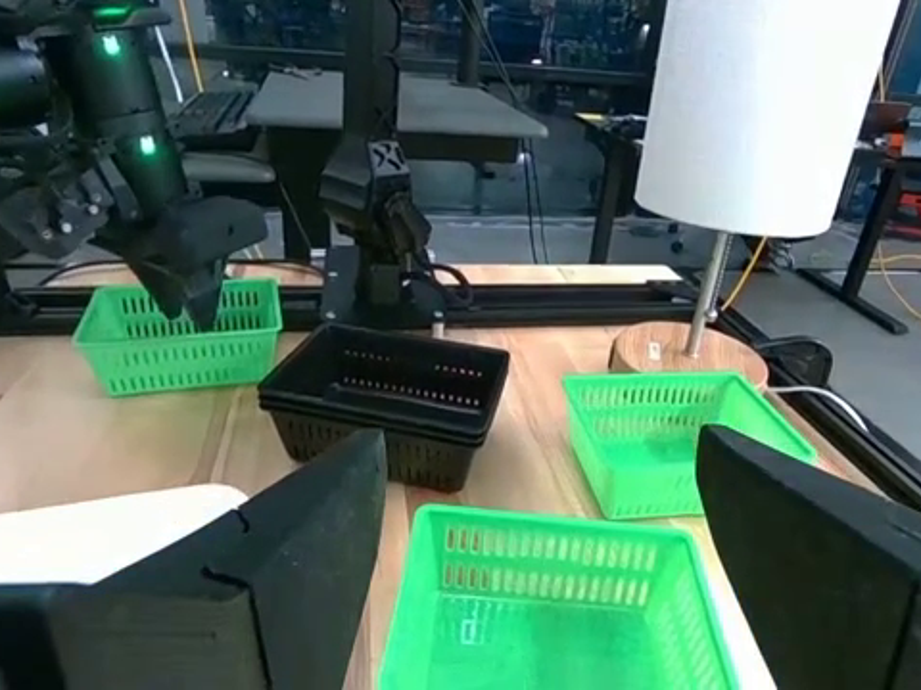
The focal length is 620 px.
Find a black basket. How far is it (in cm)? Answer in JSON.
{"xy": [403, 384], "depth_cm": 49.9}
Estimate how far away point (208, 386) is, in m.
0.521
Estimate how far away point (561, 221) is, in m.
3.658
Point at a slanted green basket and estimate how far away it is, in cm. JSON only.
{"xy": [146, 351], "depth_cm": 47.8}
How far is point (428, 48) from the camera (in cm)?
279.9
